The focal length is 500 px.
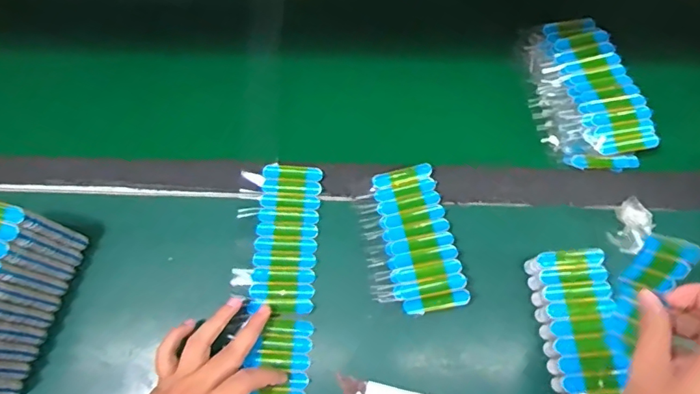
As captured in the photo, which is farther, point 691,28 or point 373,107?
point 691,28

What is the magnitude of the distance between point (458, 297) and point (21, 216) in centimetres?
39.7

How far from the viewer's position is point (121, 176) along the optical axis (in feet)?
1.795

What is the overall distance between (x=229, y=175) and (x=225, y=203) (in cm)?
3.7

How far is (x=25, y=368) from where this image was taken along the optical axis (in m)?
0.473

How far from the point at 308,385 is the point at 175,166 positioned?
268 mm

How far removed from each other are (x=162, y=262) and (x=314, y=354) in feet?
0.582

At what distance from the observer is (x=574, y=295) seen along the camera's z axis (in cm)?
46.9

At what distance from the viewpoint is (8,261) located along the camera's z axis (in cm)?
43.3

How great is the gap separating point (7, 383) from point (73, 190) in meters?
0.189

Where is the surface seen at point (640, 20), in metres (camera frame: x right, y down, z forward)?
(0.591, -0.359, 0.990)

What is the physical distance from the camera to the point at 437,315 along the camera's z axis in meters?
0.497

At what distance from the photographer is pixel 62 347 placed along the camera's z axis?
0.496 meters

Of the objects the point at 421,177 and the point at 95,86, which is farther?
the point at 95,86

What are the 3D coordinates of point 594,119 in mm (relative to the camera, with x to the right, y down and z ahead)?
(261, -82, 526)

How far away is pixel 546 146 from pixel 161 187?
1.406 feet

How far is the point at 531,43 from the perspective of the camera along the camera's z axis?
582 mm

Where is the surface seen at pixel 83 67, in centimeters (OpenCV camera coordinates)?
(-39.2, -19.1, 73.5)

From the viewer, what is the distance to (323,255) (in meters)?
0.515

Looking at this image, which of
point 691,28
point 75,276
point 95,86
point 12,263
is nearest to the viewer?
point 12,263

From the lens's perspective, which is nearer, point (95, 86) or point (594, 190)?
point (594, 190)

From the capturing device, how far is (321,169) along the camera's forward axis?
54.4 centimetres

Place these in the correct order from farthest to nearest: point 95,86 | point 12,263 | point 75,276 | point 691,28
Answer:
point 691,28 → point 95,86 → point 75,276 → point 12,263
